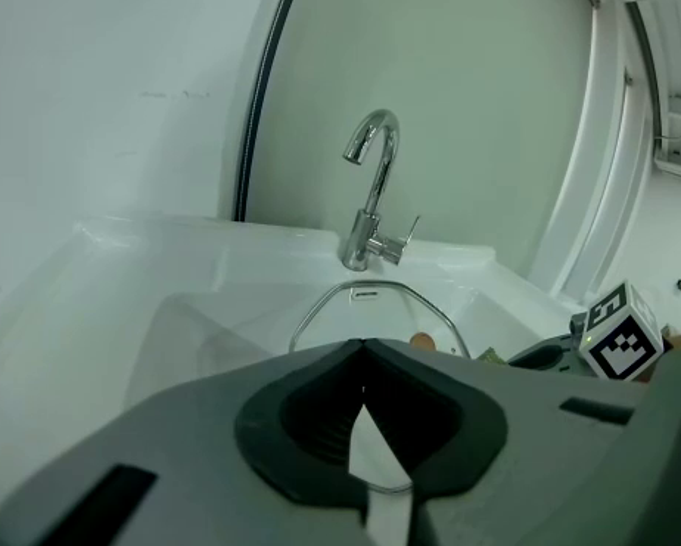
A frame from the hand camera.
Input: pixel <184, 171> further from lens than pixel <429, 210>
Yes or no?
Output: No.
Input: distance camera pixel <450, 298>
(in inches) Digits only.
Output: 18.9
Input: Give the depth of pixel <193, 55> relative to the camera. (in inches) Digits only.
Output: 8.0
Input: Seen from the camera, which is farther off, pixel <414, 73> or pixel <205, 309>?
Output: pixel <414, 73>
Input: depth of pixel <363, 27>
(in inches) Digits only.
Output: 12.8
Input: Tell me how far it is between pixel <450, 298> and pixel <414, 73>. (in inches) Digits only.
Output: 22.8
